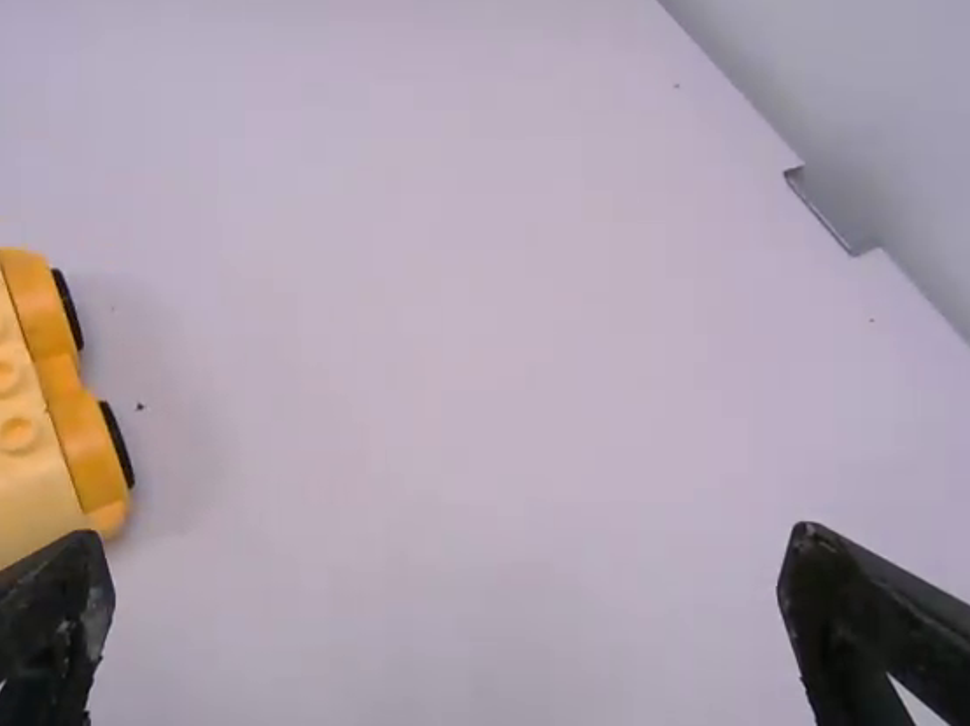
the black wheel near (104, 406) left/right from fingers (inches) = left 3.7
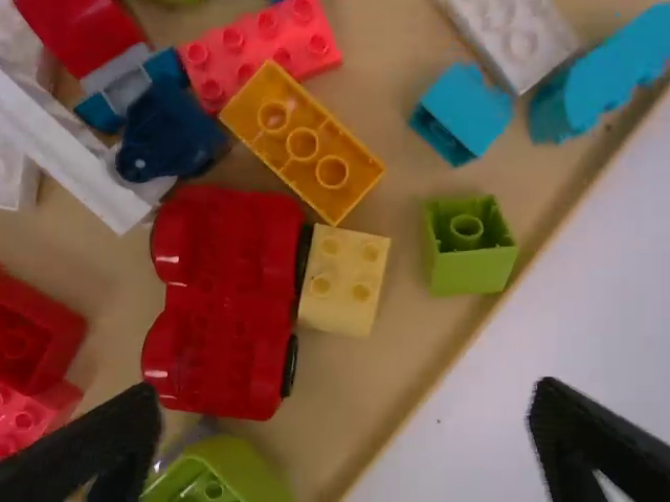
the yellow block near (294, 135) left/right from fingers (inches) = left 0.8
